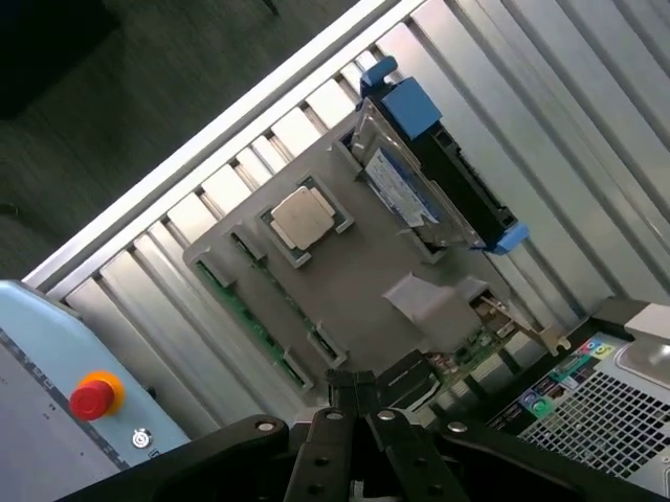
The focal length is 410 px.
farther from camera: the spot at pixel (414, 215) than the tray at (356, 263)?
No

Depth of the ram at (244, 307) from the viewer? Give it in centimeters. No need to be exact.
About 35 cm

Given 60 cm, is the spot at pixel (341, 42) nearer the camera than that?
Yes

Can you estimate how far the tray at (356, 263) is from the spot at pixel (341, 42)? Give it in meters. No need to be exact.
About 0.20 m

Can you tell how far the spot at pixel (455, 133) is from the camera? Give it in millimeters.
About 369 mm

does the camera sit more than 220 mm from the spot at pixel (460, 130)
Yes

